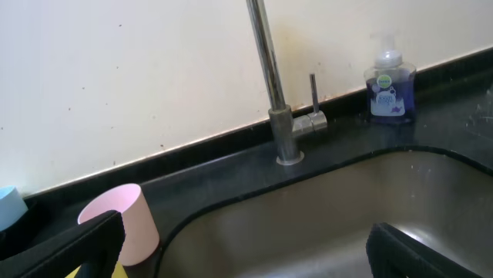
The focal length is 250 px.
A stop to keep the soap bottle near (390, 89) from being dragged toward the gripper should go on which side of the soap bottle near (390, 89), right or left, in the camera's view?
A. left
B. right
A.
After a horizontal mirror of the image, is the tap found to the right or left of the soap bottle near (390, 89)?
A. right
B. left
A.
